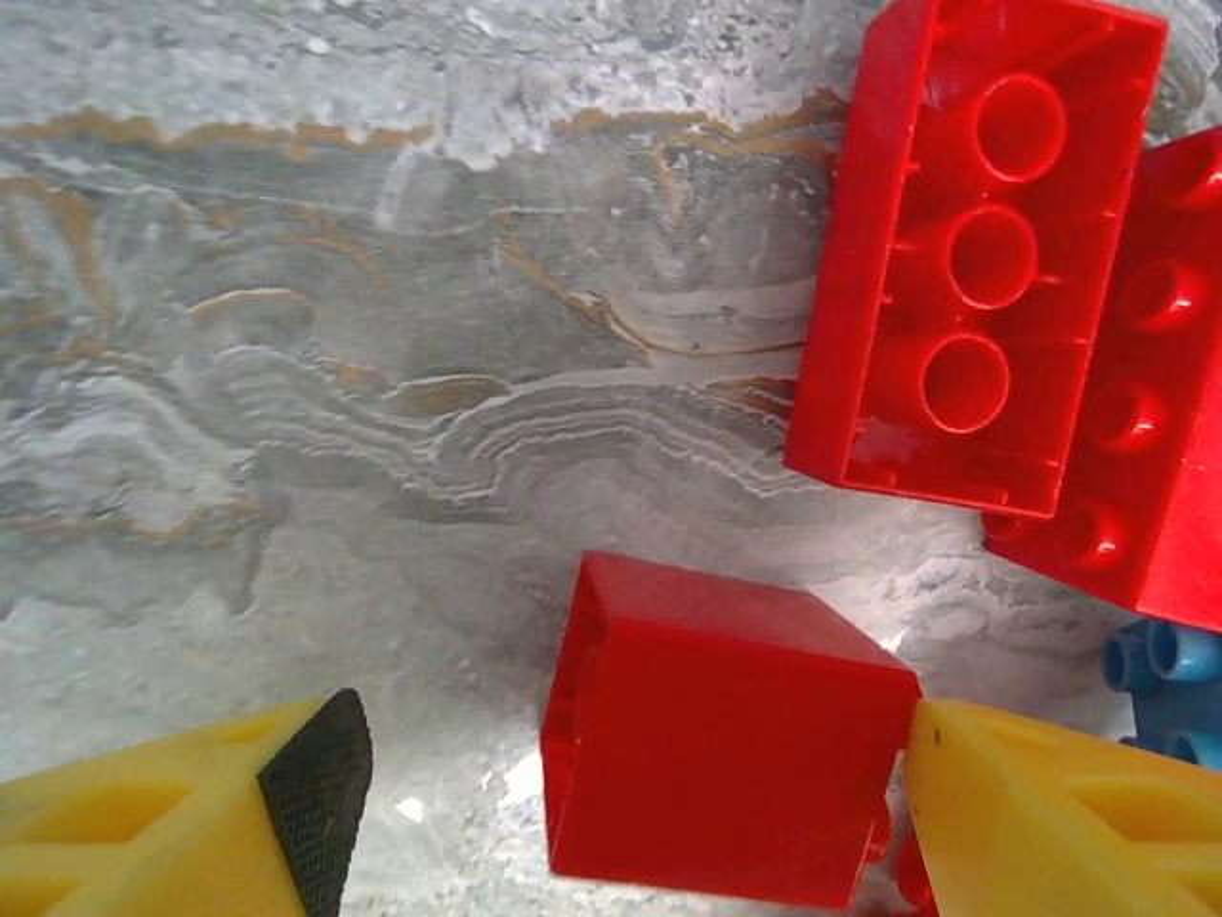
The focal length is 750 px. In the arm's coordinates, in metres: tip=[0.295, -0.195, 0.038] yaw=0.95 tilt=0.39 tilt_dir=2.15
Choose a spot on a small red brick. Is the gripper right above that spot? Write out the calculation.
Small red brick: at (715, 734)
Where the gripper would land: (630, 741)
Offset right in the image ≈ 0.008 m
Offset up in the image ≈ 0.004 m
Image right, in the arm's axes = (cos(yaw), sin(yaw)) = (cos(0.95), sin(0.95)) = (0.582, 0.813)
Image up, in the arm's axes = (-sin(yaw), cos(yaw)) = (-0.813, 0.582)
Move = offset right · image right + offset up · image up = 0.008 · (0.582, 0.813) + 0.004 · (-0.813, 0.582) = (0.001, 0.009) m
Goal = tip + move = (0.295, -0.195) + (0.001, 0.009) = (0.296, -0.186) m
Length of the move = √(0.001² + 0.009²) = 0.009 m
Lined up (within 0.02 m)? 0.009 < 0.02, so yes
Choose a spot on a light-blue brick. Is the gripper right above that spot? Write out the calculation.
Light-blue brick: at (1165, 690)
Where the gripper would land: (630, 741)
Offset right in the image ≈ 0.080 m
Offset up in the image ≈ 0.000 m
Image right, in the arm's axes = (cos(yaw), sin(yaw)) = (cos(0.95), sin(0.95)) = (0.582, 0.813)
Image up, in the arm's axes = (-sin(yaw), cos(yaw)) = (-0.813, 0.582)
Move = offset right · image right + offset up · image up = 0.080 · (0.582, 0.813) + 0.000 · (-0.813, 0.582) = (0.047, 0.065) m
Goal = tip + move = (0.295, -0.195) + (0.047, 0.065) = (0.342, -0.130) m
Length of the move = √(0.047² + 0.065²) = 0.080 m
Lined up (within 0.02 m)? 0.080 ≥ 0.02, so no
